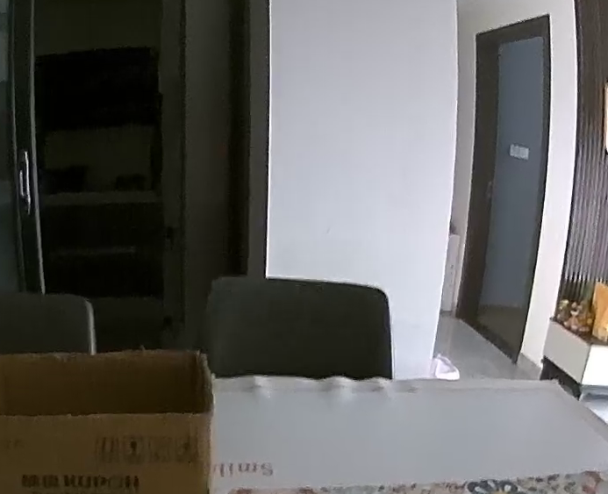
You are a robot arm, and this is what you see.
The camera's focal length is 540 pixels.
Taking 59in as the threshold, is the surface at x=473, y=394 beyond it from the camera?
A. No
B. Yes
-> A.
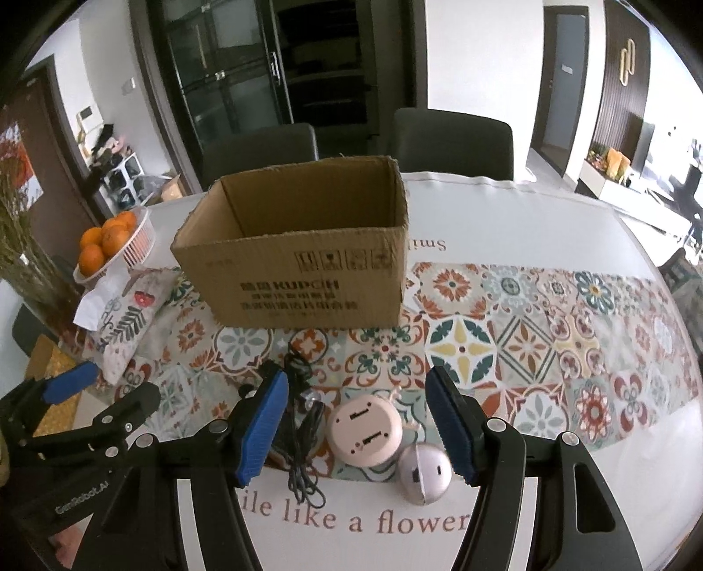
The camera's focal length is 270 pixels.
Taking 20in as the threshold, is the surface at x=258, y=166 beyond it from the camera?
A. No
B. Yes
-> B.
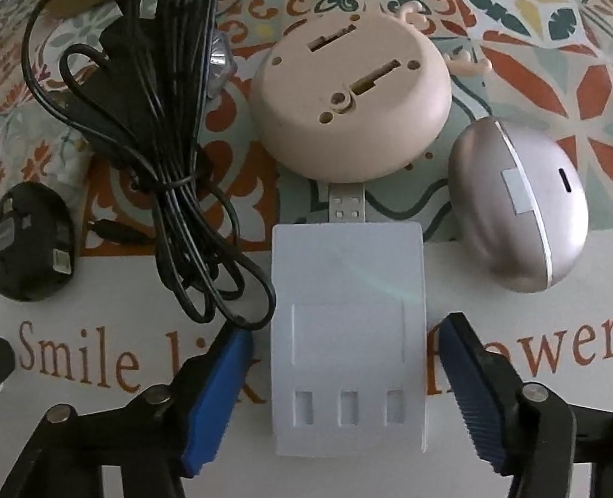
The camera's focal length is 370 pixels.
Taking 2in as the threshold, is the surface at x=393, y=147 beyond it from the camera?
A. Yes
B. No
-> A.
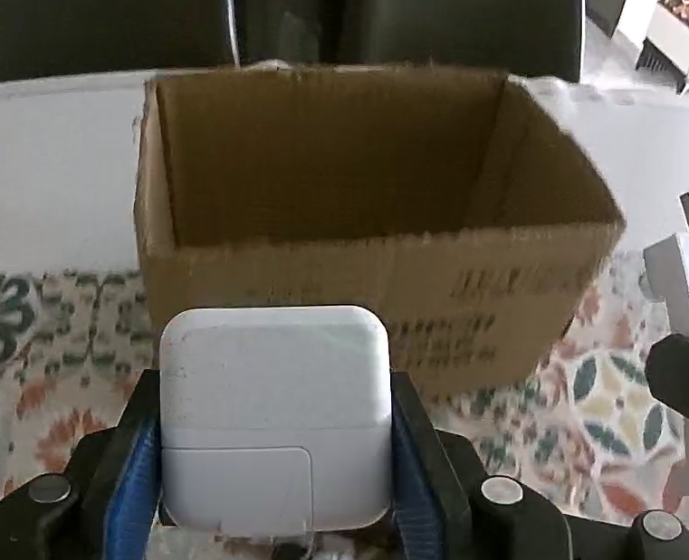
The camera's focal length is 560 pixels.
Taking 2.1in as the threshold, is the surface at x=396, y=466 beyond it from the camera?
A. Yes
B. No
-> A.
